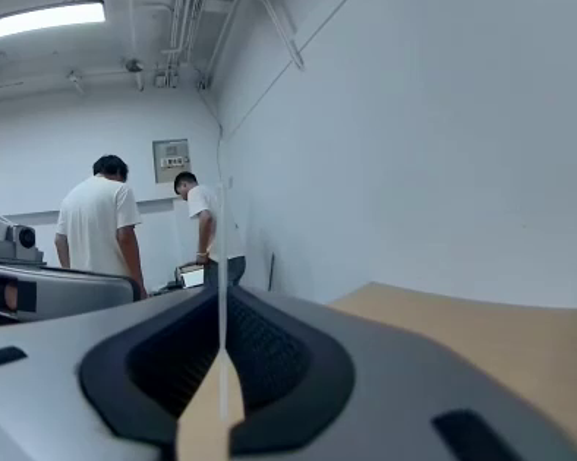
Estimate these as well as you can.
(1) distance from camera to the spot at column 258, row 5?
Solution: 1.18 m, roughly.
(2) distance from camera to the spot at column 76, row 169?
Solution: 1.69 m, roughly.
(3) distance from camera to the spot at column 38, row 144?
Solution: 1.37 m, roughly.
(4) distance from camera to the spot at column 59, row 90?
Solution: 1.37 m, roughly.
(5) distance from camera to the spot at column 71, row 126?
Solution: 1.56 m, roughly.
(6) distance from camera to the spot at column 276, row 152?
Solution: 1.60 m, roughly.
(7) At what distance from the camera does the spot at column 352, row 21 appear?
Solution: Approximately 0.77 m.
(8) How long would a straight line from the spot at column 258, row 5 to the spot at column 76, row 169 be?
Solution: ~2.57 m
